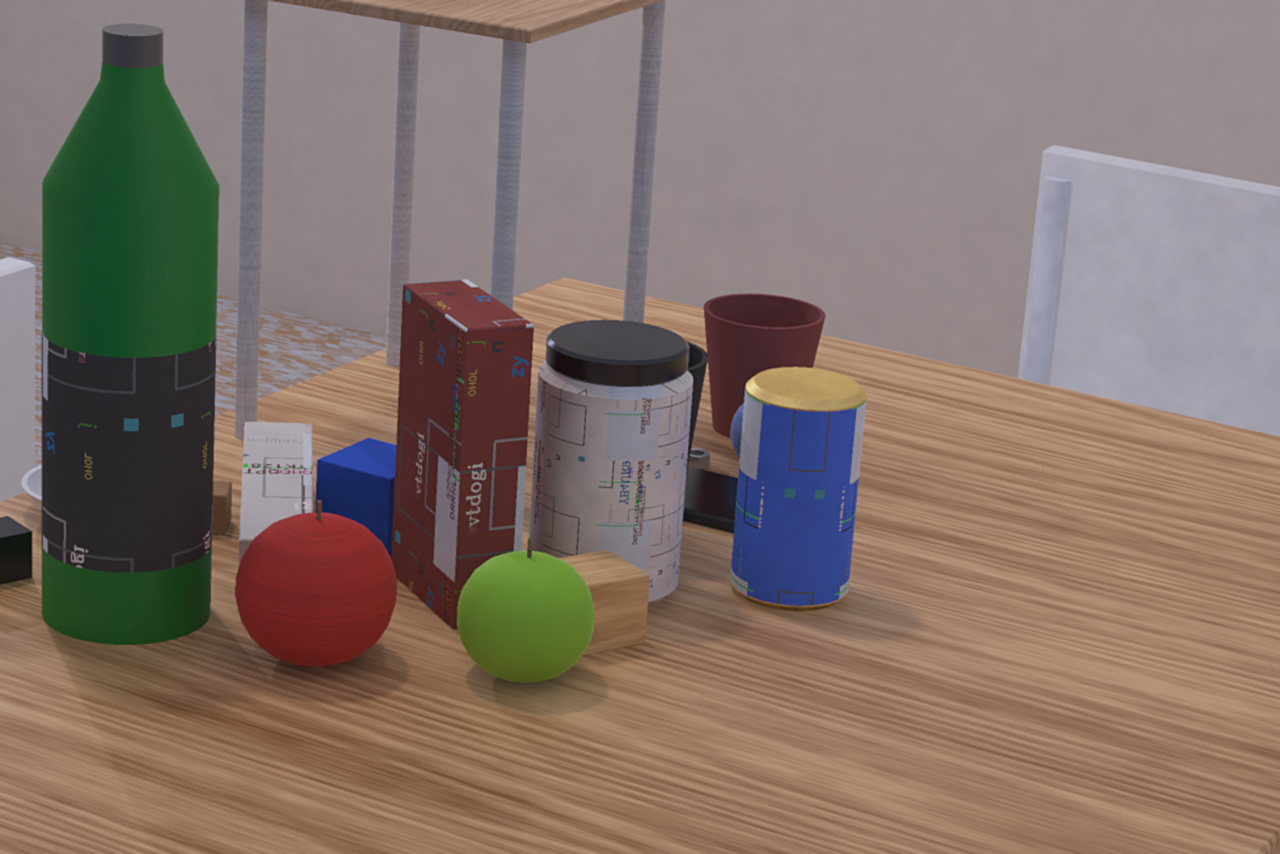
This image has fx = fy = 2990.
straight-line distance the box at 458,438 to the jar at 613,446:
0.09 metres
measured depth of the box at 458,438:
1.55 metres
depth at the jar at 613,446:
1.59 metres
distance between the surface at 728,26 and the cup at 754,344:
2.90 metres
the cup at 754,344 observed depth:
1.88 metres
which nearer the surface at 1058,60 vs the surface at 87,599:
the surface at 87,599
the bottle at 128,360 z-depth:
1.49 metres
